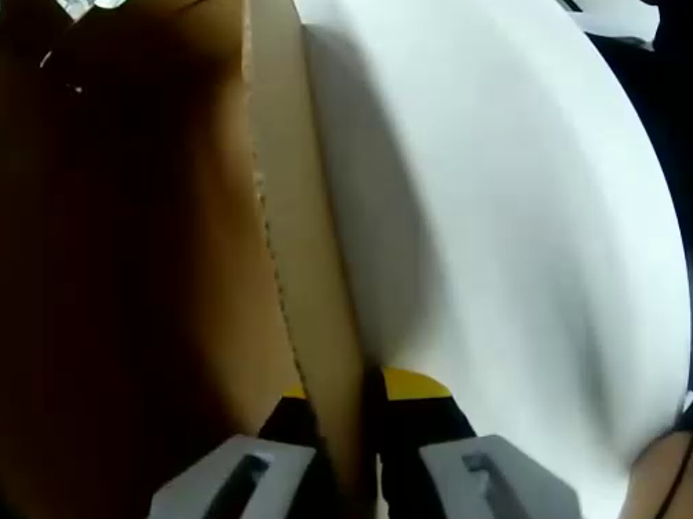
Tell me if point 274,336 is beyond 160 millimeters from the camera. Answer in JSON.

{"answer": false}

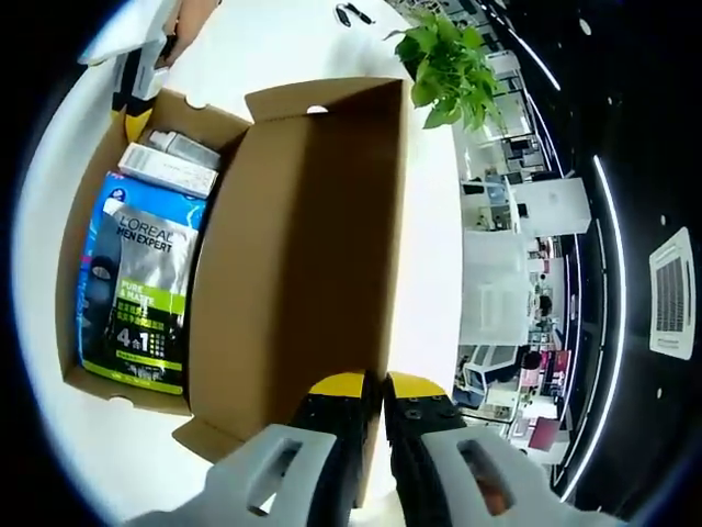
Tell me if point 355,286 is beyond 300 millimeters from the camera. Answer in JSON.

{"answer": false}

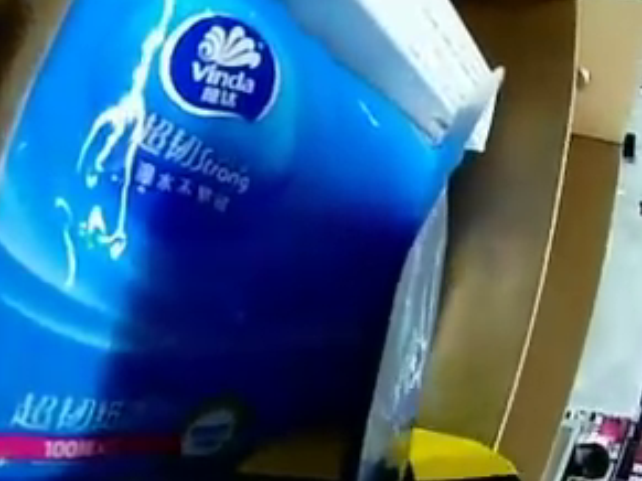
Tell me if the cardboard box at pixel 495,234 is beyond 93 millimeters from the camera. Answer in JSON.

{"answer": true}

